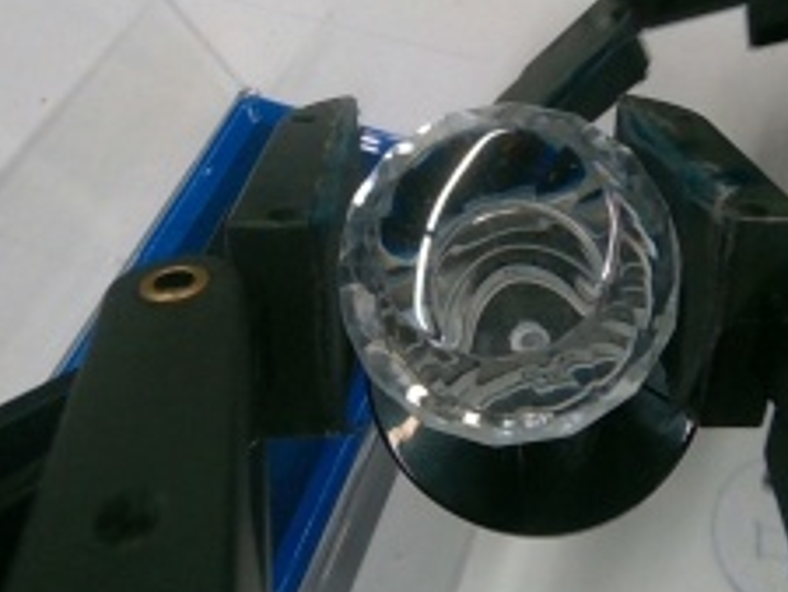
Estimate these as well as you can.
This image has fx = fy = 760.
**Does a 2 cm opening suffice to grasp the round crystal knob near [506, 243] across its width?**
No.

